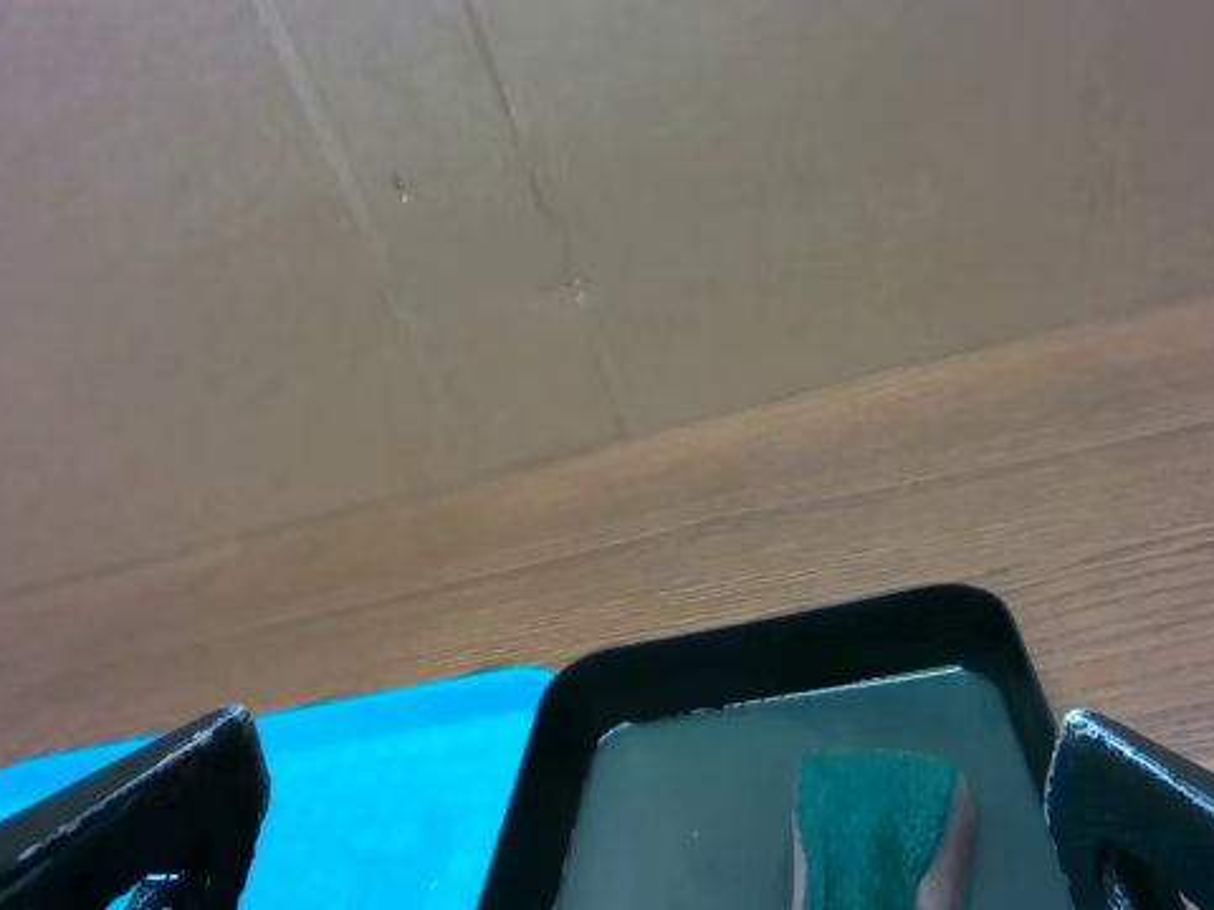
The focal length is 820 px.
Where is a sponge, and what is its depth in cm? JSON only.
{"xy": [876, 815], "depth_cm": 25.5}
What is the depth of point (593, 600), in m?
0.47
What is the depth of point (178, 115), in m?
0.60
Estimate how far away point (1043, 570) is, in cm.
36.8
